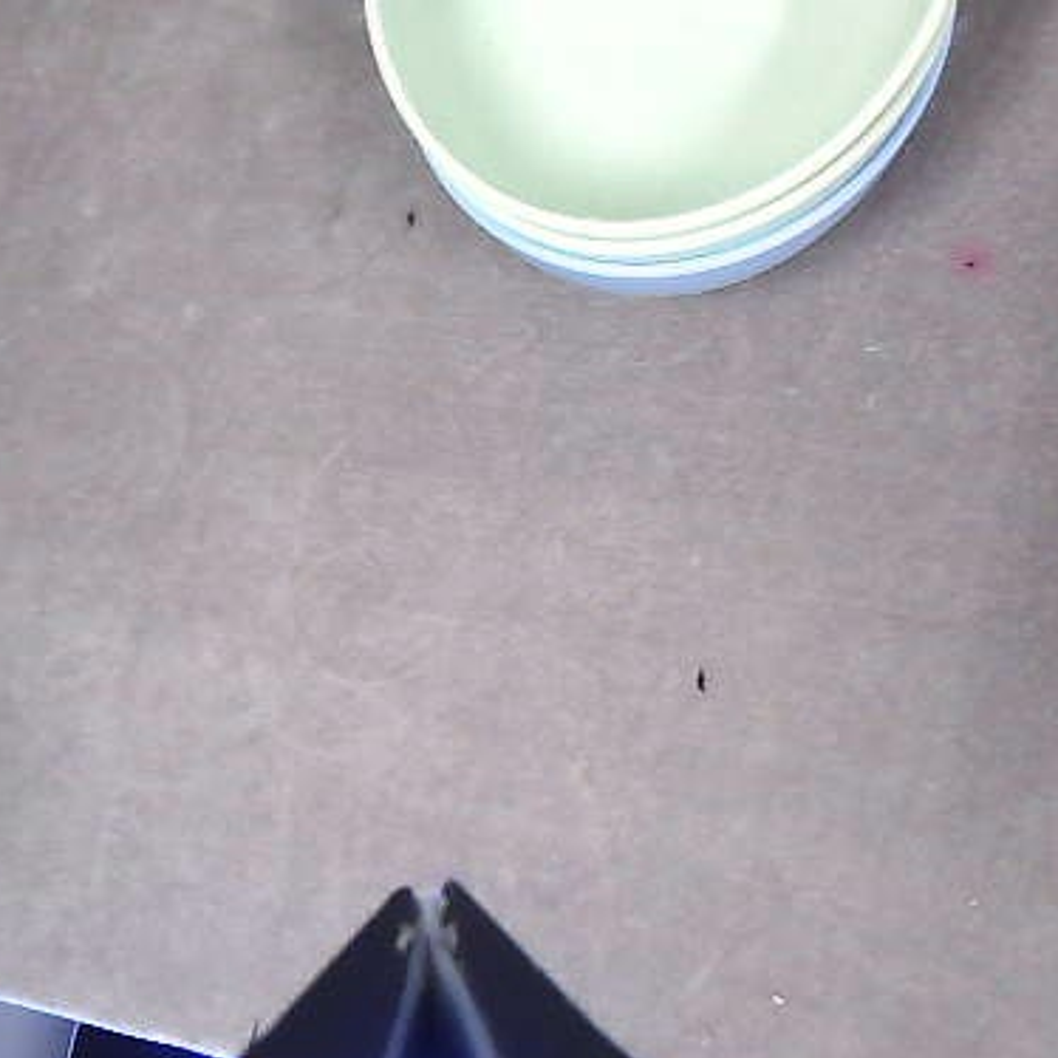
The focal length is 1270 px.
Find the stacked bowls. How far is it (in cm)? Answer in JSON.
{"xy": [663, 128], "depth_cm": 36.5}
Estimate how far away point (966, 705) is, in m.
0.33
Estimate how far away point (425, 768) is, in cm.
36.7
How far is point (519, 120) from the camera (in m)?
0.36
